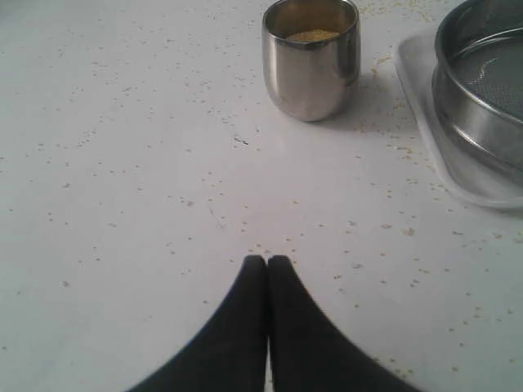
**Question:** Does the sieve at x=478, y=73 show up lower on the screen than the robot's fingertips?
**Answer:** No.

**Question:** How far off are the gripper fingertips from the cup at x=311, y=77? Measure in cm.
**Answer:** Something like 18.7 cm.

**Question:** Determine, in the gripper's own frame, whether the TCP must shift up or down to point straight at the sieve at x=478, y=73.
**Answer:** Shift up.

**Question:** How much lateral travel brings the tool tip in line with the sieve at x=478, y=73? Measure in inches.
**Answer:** 6.7 in right, approximately.

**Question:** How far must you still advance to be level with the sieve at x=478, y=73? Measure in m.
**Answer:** 0.230 m along the approach axis.

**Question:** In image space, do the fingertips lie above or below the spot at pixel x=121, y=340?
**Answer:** The fingertips appear above the spot at pixel x=121, y=340 in the picture.

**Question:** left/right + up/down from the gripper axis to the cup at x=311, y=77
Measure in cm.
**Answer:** Go 3.3 cm right and 4.0 cm up.

